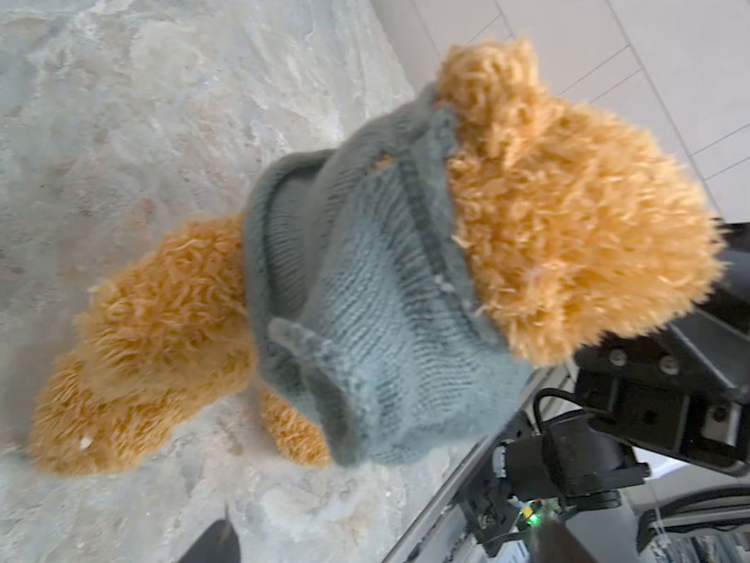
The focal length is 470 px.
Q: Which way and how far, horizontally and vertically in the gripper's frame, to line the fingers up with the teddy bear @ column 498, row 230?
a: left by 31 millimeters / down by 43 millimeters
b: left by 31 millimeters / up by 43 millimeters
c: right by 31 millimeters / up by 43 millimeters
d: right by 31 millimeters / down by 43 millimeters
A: c
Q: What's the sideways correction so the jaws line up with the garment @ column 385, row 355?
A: Right by 2 millimeters.
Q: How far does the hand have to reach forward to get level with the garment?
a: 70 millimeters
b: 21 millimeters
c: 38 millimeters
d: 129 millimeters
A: c
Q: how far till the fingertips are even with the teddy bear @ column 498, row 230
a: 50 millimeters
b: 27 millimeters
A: a
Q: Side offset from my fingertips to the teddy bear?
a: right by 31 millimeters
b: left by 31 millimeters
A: a
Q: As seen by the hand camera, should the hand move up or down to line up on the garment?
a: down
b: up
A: b
